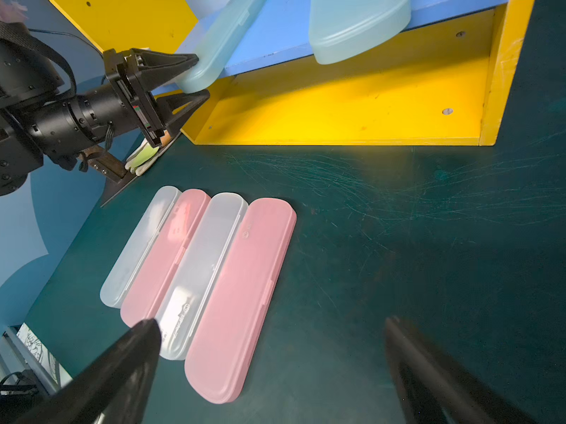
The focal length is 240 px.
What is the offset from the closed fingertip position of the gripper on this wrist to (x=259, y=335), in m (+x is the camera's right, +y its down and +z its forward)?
(-0.025, 0.081, 0.172)

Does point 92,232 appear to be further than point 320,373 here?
Yes

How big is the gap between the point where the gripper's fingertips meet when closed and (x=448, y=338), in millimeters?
179

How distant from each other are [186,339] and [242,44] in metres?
0.358

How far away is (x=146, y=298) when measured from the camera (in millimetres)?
354

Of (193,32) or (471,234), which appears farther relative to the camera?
(193,32)

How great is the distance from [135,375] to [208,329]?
217mm

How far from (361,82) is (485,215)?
0.792ft

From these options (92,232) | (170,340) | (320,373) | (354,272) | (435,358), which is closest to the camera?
(435,358)

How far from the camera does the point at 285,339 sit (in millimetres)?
256

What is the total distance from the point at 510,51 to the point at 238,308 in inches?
12.56

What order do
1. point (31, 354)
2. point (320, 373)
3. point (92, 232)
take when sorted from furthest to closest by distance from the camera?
point (92, 232)
point (31, 354)
point (320, 373)

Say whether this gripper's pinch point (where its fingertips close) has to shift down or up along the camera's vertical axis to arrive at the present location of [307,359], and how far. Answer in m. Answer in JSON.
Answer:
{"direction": "down", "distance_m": 0.086}

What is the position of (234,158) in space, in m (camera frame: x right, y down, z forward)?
(-0.092, -0.095, 0.436)

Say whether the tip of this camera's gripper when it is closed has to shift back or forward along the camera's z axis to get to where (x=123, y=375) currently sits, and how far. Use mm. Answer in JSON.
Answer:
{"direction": "back", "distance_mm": 22}

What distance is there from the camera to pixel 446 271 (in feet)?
0.742

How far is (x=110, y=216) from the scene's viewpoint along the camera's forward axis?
21.95 inches

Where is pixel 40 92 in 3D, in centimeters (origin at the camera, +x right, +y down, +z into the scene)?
(-27.4, -12.5, 24.1)

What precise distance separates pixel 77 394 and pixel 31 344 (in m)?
0.649

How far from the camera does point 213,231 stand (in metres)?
0.356

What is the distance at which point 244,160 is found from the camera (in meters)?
0.422

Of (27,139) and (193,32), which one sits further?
(193,32)

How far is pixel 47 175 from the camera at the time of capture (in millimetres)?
556

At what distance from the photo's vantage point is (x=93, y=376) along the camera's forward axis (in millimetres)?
64

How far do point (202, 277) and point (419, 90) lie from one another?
0.368 m

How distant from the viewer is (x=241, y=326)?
0.266 meters

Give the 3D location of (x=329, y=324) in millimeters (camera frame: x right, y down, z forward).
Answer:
(45, 103, 245)
